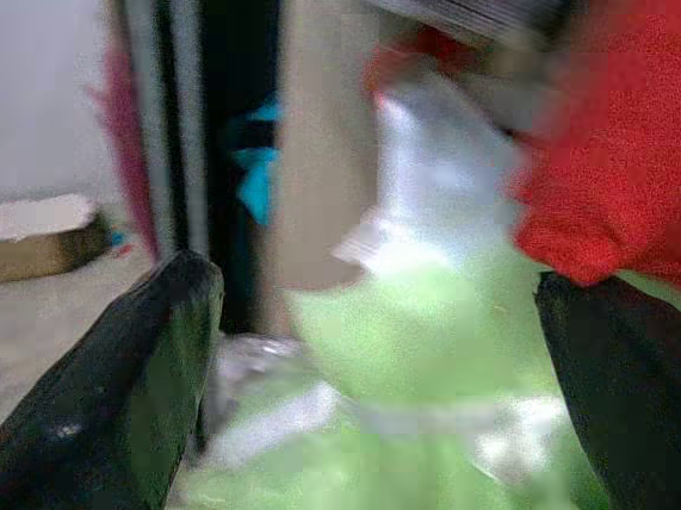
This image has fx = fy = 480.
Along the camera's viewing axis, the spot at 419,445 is 30.9 centimeters out.
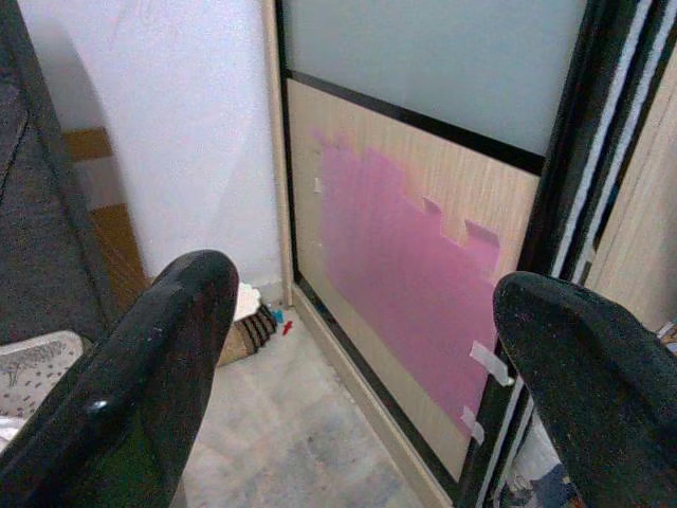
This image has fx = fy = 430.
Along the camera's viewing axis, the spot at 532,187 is 47.4 centimeters out.
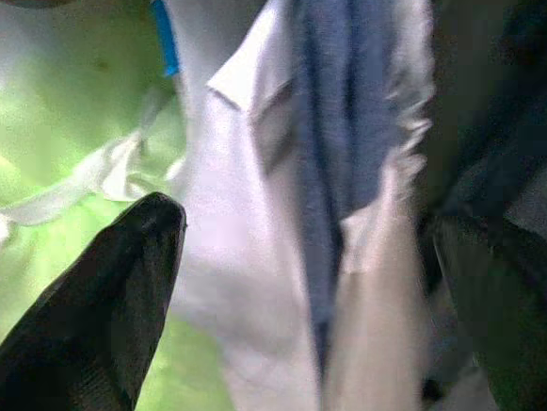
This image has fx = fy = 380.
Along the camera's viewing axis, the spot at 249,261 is 22.4 centimeters out.
